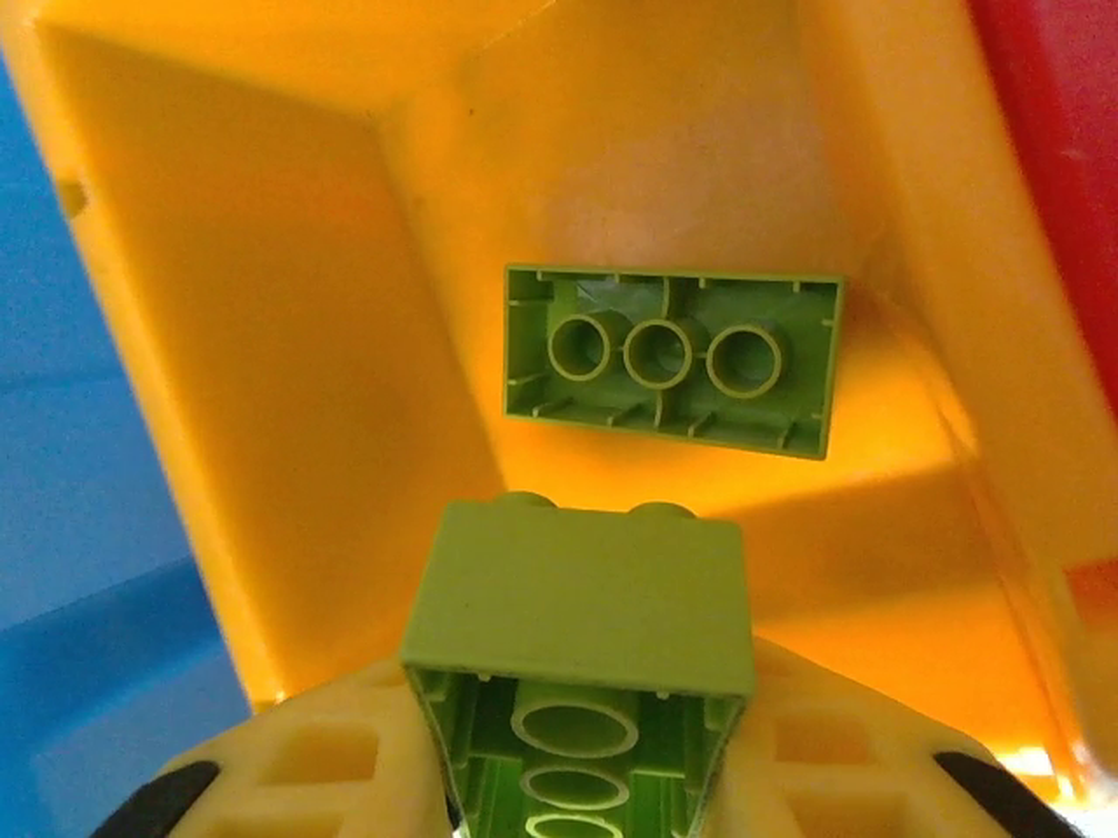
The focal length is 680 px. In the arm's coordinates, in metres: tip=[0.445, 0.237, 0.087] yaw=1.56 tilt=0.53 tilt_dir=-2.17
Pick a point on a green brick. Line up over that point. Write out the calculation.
Green brick: at (577, 611)
Spot straight below the gripper: (572, 678)
Offset right in the image ≈ 0.013 m
Offset up in the image ≈ 0.022 m
Image right, in the arm's axes = (cos(yaw), sin(yaw)) = (cos(1.56), sin(1.56)) = (0.011, 1.000)
Image up, in the arm's axes = (-sin(yaw), cos(yaw)) = (-1.000, 0.011)
Move = offset right × image right + offset up × image up = 0.013 × (0.011, 1.000) + 0.022 × (-1.000, 0.011) = (-0.022, 0.013) m
New position = tip + move = (0.445, 0.237) + (-0.022, 0.013) = (0.423, 0.250) m
Distance to move = √((-0.022)² + 0.013²) = 0.026 m
Lined up before the move (within 0.02 m)? 0.026 ≥ 0.02, so no
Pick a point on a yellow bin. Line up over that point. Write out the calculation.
Yellow bin: at (297, 402)
Spot straight below the gripper: (572, 678)
Offset right in the image ≈ -0.055 m
Offset up in the image ≈ 0.034 m
Image right, in the arm's axes = (cos(yaw), sin(yaw)) = (cos(1.56), sin(1.56)) = (0.011, 1.000)
Image up, in the arm's axes = (-sin(yaw), cos(yaw)) = (-1.000, 0.011)
Move = offset right × image right + offset up × image up = -0.055 × (0.011, 1.000) + 0.034 × (-1.000, 0.011) = (-0.035, -0.055) m
New position = tip + move = (0.445, 0.237) + (-0.035, -0.055) = (0.410, 0.182) m
Distance to move = √((-0.035)² + (-0.055)²) = 0.065 m
Lined up before the move (within 0.02 m)? 0.065 ≥ 0.02, so no
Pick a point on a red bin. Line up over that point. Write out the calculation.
Red bin: at (1048, 157)
Spot straight below the gripper: (572, 678)
Offset right in the image ≈ 0.059 m
Offset up in the image ≈ 0.074 m
Image right, in the arm's axes = (cos(yaw), sin(yaw)) = (cos(1.56), sin(1.56)) = (0.011, 1.000)
Image up, in the arm's axes = (-sin(yaw), cos(yaw)) = (-1.000, 0.011)
Move = offset right × image right + offset up × image up = 0.059 × (0.011, 1.000) + 0.074 × (-1.000, 0.011) = (-0.073, 0.060) m
New position = tip + move = (0.445, 0.237) + (-0.073, 0.060) = (0.372, 0.297) m
Distance to move = √((-0.073)² + 0.060²) = 0.094 m
Lined up before the move (within 0.02 m)? 0.094 ≥ 0.02, so no
